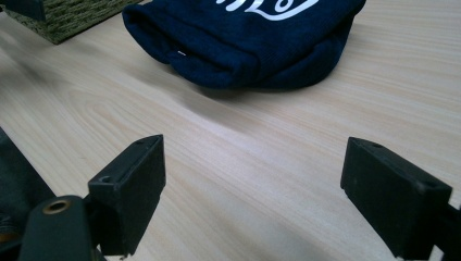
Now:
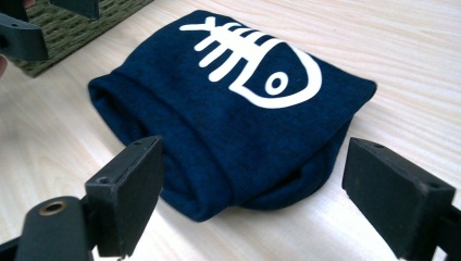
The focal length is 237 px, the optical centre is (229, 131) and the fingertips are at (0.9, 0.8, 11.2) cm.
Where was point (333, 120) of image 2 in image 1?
[335, 10]
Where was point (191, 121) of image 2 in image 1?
[215, 30]
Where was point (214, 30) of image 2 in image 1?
out of view
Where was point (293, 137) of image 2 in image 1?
[304, 26]
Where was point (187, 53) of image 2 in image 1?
out of view
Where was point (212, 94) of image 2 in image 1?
[230, 16]
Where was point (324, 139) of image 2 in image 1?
[331, 23]
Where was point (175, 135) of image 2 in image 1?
[202, 40]
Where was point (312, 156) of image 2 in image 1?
[322, 37]
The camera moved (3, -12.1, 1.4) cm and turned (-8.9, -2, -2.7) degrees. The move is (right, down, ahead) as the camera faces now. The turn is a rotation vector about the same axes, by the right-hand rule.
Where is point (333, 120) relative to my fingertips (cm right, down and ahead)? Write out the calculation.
Match in image 1: (335, 10)
Lens distortion: small
With the camera's turn undone = (335, 10) rotated by (8.9, 2, 2.7) degrees = (364, -37)
Disparity in y = -37 - 120 = -157 px
Pixels from centre = -37 - 131 = -168 px
Depth = (focal length × move down - pixels from centre × move ahead) / disparity = (237 × (-12.1) - (-168) × 1.4) / (-157) = (-2867.7 - (-235.2)) / (-157) = -2632.5 / (-157) = 16.8 cm
Right of the camera = (x - centre x) × depth / focal length = (333 - 229) × 16.8 / 237 = 7.4 cm
Down from the camera = (y - centre y) × depth / focal length = (120 - 131) × 16.8 / 237 = -0.8 cm
From the fingertips = (right, down, depth) - fingertips = (7.4, -0.8, 16.8) - (0.9, 0.8, 11.2) = (6.5, -1.6, 5.6) cm
Between the fingers? no
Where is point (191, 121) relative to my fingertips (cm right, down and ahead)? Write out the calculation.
Match in image 1: (215, 30)
Lens distortion: small
With the camera's turn undone = (215, 30) rotated by (8.9, 2, 2.7) degrees = (229, -17)
Disparity in y = -17 - 121 = -138 px
Pixels from centre = -17 - 131 = -148 px
Depth = (focal length × move down - pixels from centre × move ahead) / disparity = (237 × (-12.1) - (-148) × 1.4) / (-138) = (-2867.7 - (-207.2)) / (-138) = -2660.5 / (-138) = 19.3 cm
Right of the camera = (x - centre x) × depth / focal length = (191 - 229) × 19.3 / 237 = -3.1 cm
Down from the camera = (y - centre y) × depth / focal length = (121 - 131) × 19.3 / 237 = -0.8 cm
From the fingertips = (right, down, depth) - fingertips = (-3.1, -0.8, 19.3) - (0.9, 0.8, 11.2) = (-4.0, -1.6, 8.1) cm
Between the fingers? no
